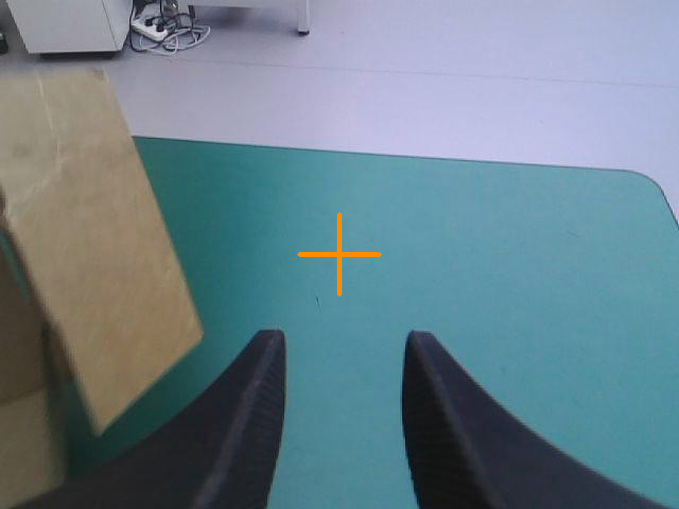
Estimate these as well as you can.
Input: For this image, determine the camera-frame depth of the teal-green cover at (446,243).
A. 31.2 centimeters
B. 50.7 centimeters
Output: B
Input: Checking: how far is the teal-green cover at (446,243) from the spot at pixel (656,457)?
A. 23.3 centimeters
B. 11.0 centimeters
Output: A
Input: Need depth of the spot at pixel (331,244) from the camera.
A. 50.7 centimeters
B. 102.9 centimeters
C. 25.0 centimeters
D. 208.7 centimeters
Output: A
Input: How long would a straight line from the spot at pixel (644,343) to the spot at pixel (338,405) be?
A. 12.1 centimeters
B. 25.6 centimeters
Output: B
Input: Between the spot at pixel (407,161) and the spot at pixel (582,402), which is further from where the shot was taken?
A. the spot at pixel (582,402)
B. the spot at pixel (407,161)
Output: B
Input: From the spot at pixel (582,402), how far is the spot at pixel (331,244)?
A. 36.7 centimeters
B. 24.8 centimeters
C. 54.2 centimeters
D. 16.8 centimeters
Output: B
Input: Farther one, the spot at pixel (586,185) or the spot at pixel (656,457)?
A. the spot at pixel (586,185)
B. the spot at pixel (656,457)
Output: A
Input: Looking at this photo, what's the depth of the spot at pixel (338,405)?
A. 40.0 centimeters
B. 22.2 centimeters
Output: A
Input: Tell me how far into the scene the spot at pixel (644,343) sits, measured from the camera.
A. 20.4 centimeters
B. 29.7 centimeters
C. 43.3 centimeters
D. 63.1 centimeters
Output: C
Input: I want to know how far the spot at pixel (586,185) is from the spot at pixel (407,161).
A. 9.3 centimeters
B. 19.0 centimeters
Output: B
